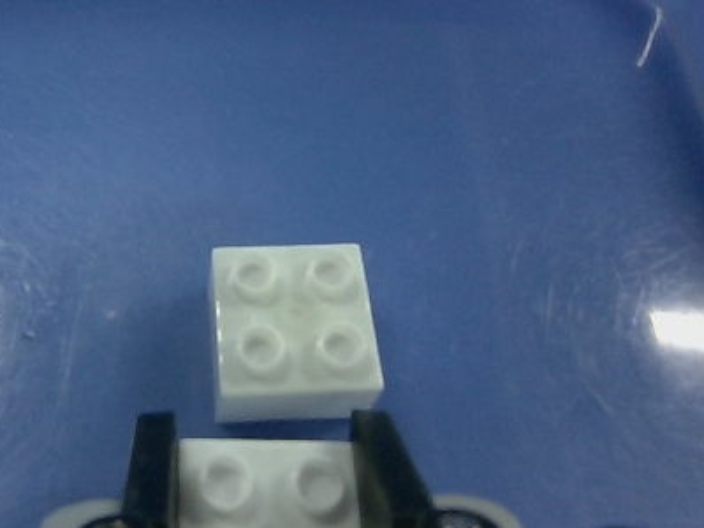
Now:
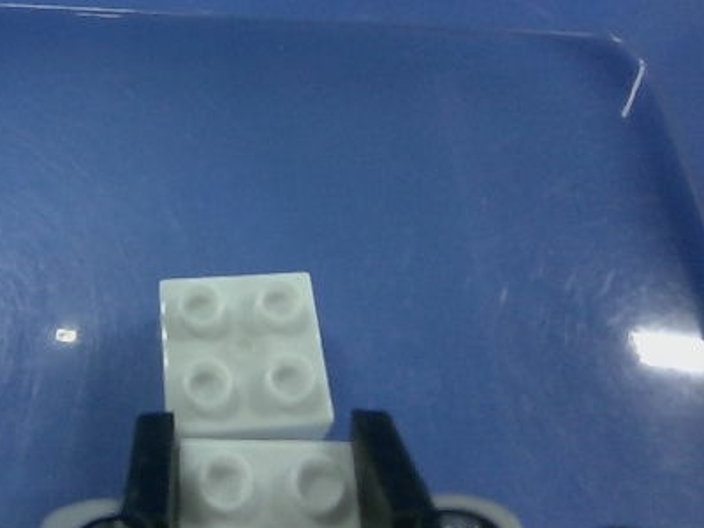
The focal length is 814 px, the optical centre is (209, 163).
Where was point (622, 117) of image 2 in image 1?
[638, 66]
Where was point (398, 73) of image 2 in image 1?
[420, 22]
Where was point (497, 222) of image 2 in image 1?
[515, 163]
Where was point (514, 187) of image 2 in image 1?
[532, 130]
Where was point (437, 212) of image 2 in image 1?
[457, 153]
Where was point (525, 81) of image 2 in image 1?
[544, 30]
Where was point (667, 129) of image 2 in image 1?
[683, 76]
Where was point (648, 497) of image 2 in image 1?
[658, 418]
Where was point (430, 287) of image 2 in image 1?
[450, 224]
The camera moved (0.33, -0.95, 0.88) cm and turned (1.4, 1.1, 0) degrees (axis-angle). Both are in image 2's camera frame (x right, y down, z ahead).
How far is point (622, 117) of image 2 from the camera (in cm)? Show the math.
Match in image 1: (638, 66)
Lens distortion: small
With the camera's turn undone = (638, 66) rotated by (-1.4, -1.1, 0) degrees = (617, 87)
Parallax in y = 87 - 117 = -30 px
Pixels from centre = 87 - 163 = -76 px
Depth = (focal length * move down - pixels from centre * move ahead) / parallax = (814 * (-0.95) - (-76) * 0.88) / (-30) = (-773.3 - (-66.88)) / (-30) = -706.42 / (-30) = 23.5 cm
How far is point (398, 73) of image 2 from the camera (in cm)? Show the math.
Match in image 1: (420, 22)
Lens distortion: small
With the camera's turn undone = (420, 22) rotated by (-1.4, -1.1, 0) degrees = (403, 43)
Parallax in y = 43 - 73 = -30 px
Pixels from centre = 43 - 163 = -120 px
Depth = (focal length * move down - pixels from centre * move ahead) / parallax = (814 * (-0.95) - (-120) * 0.88) / (-30) = (-773.3 - (-105.6)) / (-30) = -667.7 / (-30) = 22.3 cm
